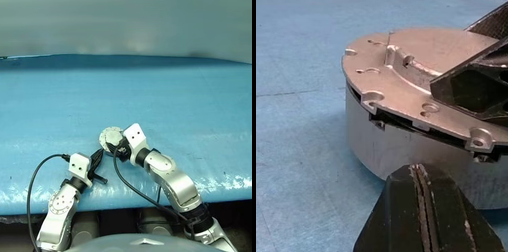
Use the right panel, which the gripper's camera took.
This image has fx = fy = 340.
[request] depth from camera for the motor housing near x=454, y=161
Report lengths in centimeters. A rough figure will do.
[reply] 10 centimeters
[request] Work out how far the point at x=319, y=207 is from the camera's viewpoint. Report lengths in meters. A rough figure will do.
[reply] 0.12 meters
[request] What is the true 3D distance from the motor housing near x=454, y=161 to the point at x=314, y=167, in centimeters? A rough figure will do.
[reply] 6 centimeters
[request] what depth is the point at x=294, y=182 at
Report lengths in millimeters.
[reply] 133 millimeters
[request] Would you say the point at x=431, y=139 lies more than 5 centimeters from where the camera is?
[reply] yes
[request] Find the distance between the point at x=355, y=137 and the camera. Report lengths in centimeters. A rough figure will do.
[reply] 12 centimeters
